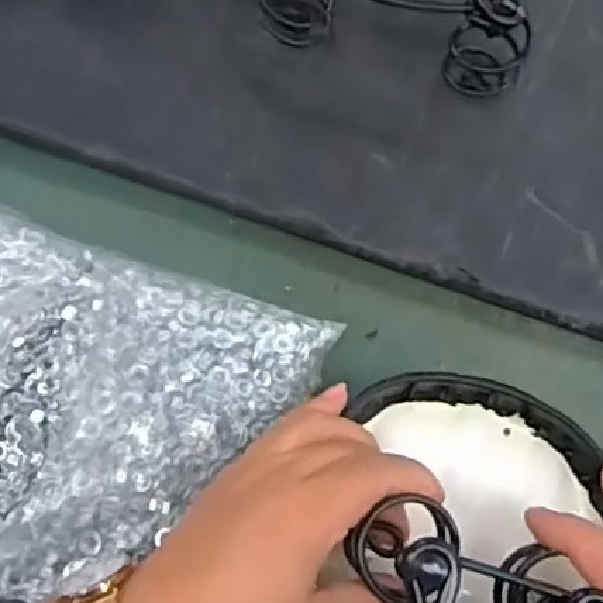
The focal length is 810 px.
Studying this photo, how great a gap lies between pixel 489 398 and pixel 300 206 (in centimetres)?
15.3

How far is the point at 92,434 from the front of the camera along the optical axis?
390 mm

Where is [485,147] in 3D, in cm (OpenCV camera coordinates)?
(10.7, -9.1, 48.0)

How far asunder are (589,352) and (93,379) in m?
0.27

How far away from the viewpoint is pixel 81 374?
1.324 feet

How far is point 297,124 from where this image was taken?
48.3 centimetres

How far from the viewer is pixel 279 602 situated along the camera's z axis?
0.986 ft

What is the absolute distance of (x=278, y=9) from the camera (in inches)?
19.58

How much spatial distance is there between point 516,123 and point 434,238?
0.300ft

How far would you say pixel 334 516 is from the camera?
0.31m

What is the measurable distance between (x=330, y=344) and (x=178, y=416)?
3.69 inches

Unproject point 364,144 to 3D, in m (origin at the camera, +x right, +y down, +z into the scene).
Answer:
(0.036, -0.093, 0.479)

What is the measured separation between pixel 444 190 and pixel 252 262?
0.12m

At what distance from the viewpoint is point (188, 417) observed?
398mm

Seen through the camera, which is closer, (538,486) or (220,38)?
(538,486)

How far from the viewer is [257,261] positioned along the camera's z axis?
461mm

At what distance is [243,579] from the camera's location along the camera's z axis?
0.30 m

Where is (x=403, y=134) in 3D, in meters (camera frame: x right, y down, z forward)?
(0.060, -0.099, 0.482)

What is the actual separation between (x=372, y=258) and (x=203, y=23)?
0.605 feet

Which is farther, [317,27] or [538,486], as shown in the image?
[317,27]
